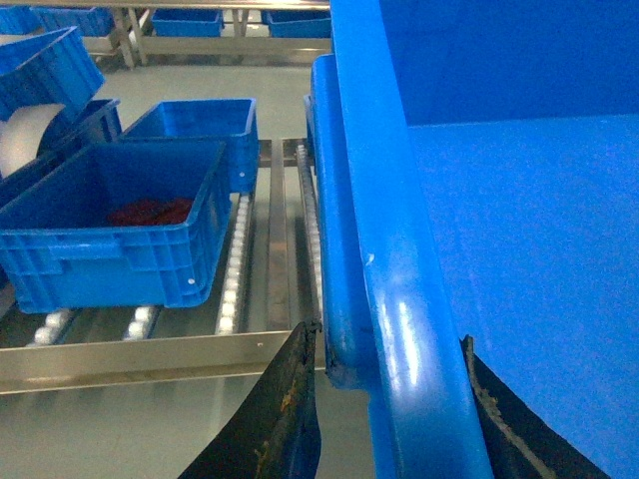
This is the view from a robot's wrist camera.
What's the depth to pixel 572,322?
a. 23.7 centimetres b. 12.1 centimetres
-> a.
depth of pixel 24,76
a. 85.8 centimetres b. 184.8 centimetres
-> a.
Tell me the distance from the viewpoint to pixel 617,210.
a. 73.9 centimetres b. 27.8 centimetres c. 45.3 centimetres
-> b.
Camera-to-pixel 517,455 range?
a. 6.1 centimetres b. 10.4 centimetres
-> a.
